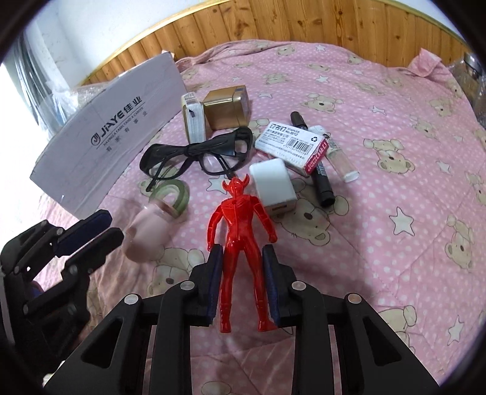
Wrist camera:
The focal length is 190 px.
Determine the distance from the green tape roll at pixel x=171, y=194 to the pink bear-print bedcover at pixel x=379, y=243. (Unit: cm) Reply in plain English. distance from the green tape roll to the pink bear-print bedcover is roughly 20.4 centimeters
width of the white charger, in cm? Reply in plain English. For the white charger, the width is 3.0 centimeters.
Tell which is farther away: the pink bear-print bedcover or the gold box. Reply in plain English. Of the pink bear-print bedcover and the gold box, the more distant from the viewpoint is the gold box.
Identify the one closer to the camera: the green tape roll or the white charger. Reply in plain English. In this photo, of the green tape roll and the white charger, the one closer to the camera is the white charger.
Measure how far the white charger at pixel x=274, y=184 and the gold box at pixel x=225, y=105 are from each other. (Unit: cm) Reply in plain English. The straight-line distance between the white charger and the gold box is 13.0 centimeters.
